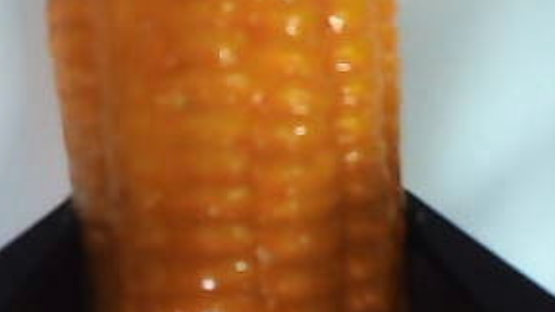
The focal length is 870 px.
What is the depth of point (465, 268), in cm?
10.3
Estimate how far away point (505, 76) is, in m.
0.170
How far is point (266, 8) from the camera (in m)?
0.103
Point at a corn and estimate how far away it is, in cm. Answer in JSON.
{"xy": [228, 158], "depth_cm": 10.1}
